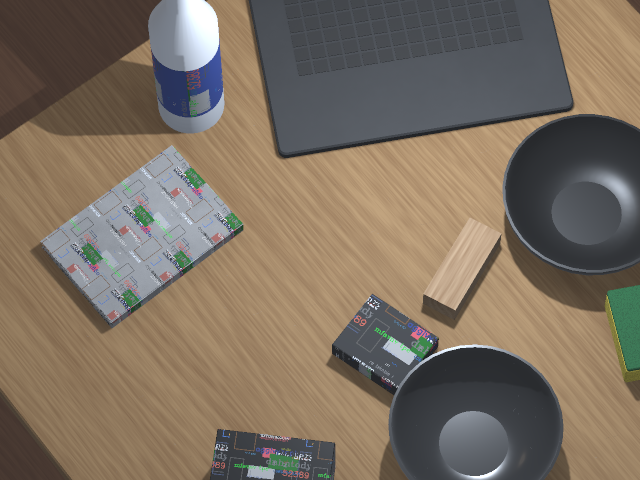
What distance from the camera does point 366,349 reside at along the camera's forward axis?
305.9 cm

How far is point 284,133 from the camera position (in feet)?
10.461

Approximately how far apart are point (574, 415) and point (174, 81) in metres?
0.572

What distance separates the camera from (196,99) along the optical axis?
313.0 cm

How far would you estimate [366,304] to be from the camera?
3.082m

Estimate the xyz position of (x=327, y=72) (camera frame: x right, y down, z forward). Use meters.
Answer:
(0.009, -0.192, 3.221)

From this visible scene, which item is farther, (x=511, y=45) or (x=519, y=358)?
(x=511, y=45)

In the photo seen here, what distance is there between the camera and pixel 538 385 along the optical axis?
302.5 centimetres

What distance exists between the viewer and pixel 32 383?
3.075 meters

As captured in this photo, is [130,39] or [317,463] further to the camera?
[130,39]

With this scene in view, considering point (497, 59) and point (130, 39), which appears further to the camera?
point (130, 39)

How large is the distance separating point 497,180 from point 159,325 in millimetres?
418

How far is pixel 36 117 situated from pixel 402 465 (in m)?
0.610

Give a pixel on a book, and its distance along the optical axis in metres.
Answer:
(142, 236), 3.130 metres

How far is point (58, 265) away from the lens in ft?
10.280

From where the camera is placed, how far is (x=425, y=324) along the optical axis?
3.101m

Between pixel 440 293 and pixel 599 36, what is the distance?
0.388 metres

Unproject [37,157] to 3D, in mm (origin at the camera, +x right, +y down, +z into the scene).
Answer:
(-322, -94, 3191)
